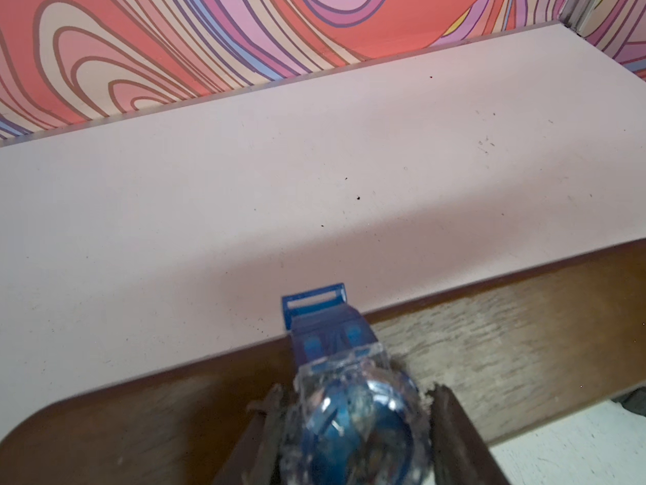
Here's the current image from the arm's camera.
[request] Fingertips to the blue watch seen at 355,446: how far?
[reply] 1.6 centimetres, roughly.
